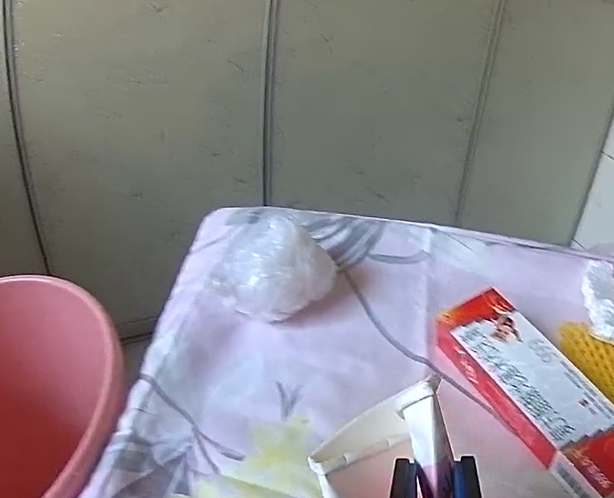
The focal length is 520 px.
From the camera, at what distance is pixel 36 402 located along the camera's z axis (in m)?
0.370

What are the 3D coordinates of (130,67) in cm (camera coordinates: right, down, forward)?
(-26.8, -26.9, 69.4)

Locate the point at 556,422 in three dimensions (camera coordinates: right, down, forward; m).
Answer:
(0.115, 0.080, 0.210)

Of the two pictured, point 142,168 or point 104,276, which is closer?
point 142,168

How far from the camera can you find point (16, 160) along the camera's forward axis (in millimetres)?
698

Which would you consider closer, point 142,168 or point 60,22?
point 60,22

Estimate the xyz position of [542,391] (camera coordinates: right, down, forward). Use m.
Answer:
(0.114, 0.068, 0.225)

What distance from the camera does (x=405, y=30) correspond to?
0.787 metres

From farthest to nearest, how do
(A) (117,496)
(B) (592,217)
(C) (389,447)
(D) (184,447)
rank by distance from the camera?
(B) (592,217) → (D) (184,447) → (A) (117,496) → (C) (389,447)

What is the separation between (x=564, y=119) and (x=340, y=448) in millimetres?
1044

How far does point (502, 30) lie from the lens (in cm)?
82.4

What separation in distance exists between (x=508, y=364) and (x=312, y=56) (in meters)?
0.650

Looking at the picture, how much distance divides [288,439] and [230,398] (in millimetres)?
40

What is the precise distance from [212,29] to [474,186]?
60.2 cm

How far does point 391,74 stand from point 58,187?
0.562m

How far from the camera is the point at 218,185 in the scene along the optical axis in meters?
0.843

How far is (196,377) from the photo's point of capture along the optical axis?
10.41 inches

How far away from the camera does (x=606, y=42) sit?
88.6 cm

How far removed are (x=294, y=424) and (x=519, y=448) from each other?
11.4 cm

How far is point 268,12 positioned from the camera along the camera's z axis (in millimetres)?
714

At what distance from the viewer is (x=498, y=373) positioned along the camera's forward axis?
23.9 centimetres

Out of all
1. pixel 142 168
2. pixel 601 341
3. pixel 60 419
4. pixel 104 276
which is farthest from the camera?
pixel 104 276

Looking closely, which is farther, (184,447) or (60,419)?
(60,419)
